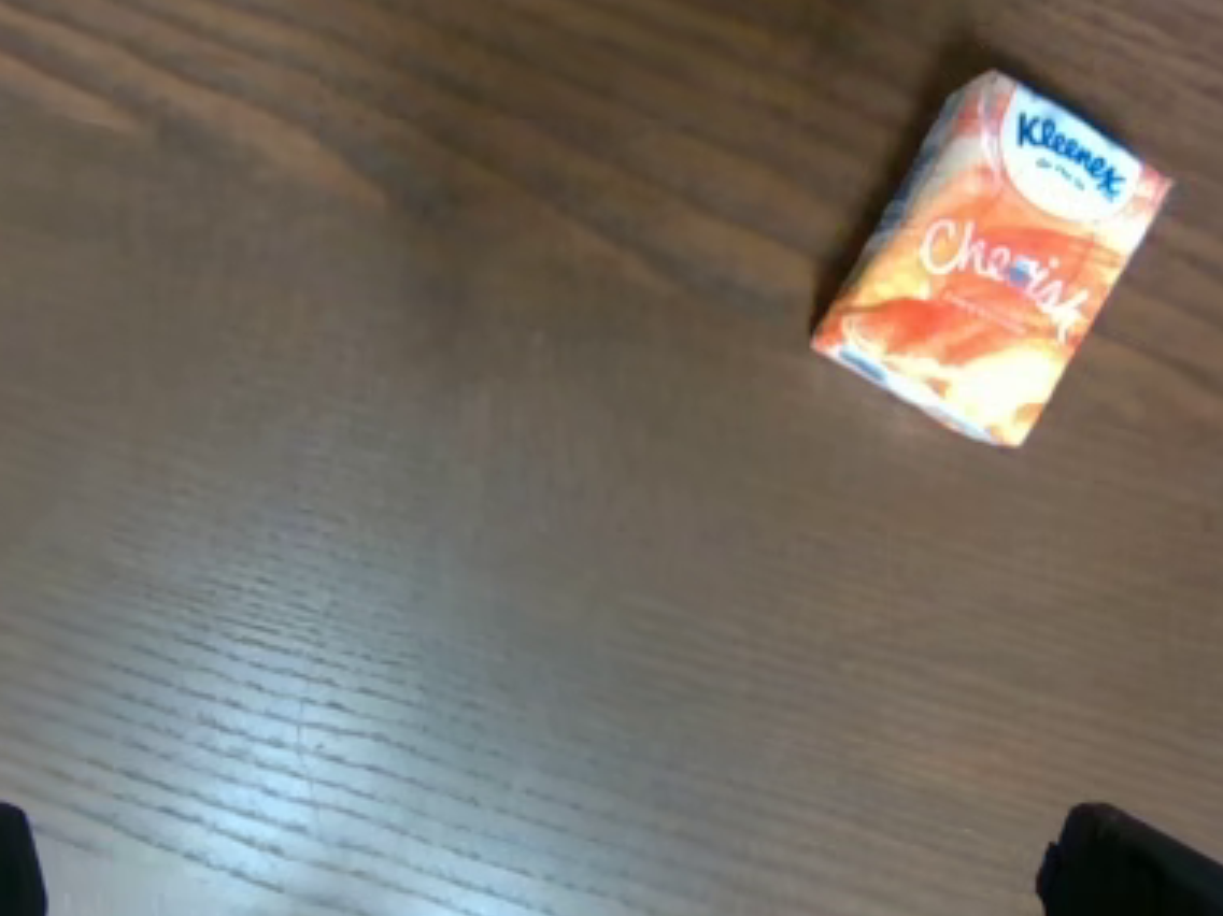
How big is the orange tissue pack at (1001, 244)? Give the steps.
Physical size: about 7.3 cm
Edge pixels: (913, 401), (1074, 118)
Size in pixels = sqrt((1074 - 913)^2 + (401 - 118)^2) = 326 px
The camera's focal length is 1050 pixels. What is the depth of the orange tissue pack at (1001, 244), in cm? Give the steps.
Depth = focal length * physical size / size in pixels = 1050 * 7.3 / 326 = 23.5 cm
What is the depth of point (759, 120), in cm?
26.5
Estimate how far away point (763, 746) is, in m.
0.281
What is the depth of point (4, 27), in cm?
24.8
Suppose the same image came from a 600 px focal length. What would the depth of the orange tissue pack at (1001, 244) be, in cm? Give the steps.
Depth = focal length * physical size / size in pixels = 600 * 7.3 / 326 = 13.4 cm
